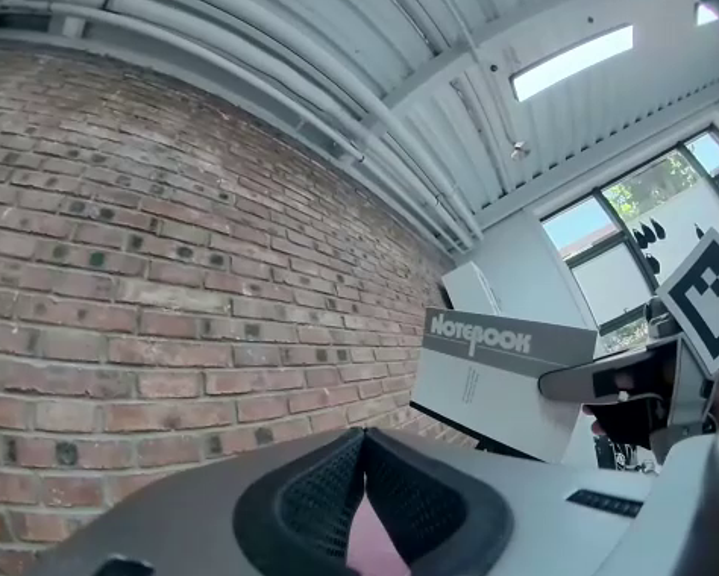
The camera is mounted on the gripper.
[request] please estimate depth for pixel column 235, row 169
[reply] Approx. 71.8 centimetres.
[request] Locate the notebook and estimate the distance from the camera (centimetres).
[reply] column 505, row 381, 20.3 centimetres
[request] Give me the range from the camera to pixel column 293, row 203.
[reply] Approx. 86.6 centimetres.
